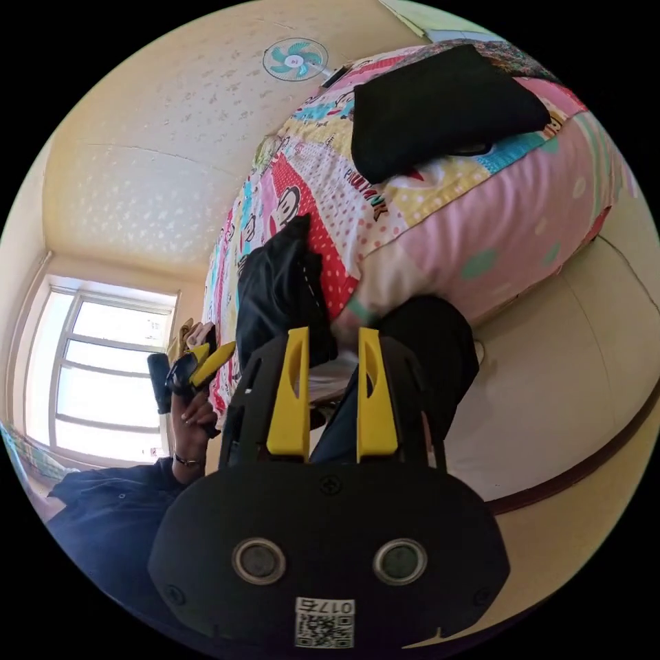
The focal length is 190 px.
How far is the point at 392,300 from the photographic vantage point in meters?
0.225

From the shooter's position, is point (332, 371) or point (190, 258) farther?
point (190, 258)

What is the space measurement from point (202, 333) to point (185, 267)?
150.6 cm

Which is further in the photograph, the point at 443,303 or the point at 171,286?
the point at 171,286

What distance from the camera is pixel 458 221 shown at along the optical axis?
0.480 feet

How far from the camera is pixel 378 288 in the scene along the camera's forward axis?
0.220 meters

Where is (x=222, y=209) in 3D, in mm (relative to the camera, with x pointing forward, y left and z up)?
(1306, 938, 1109)

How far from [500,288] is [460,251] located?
14.3 centimetres

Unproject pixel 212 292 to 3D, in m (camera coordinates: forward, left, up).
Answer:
(1.122, 0.780, 0.297)

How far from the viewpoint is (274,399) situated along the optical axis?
0.240 ft

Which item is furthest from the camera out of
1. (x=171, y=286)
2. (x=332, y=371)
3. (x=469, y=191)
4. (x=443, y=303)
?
(x=171, y=286)

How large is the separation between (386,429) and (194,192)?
1.947 meters

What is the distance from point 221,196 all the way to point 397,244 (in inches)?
69.40

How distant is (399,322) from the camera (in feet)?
0.721

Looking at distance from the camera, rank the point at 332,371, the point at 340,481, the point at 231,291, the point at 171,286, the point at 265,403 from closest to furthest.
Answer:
the point at 340,481 < the point at 265,403 < the point at 332,371 < the point at 231,291 < the point at 171,286

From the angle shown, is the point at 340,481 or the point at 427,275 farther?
the point at 427,275

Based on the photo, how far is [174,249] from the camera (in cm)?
146.9

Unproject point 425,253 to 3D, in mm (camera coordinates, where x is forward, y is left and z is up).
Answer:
(178, -100, 88)

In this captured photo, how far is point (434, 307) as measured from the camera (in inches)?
8.47

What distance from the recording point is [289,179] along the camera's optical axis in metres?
0.465

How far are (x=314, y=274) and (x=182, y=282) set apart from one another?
223.8cm

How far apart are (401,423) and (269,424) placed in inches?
1.94

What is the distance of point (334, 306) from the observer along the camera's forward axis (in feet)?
0.828
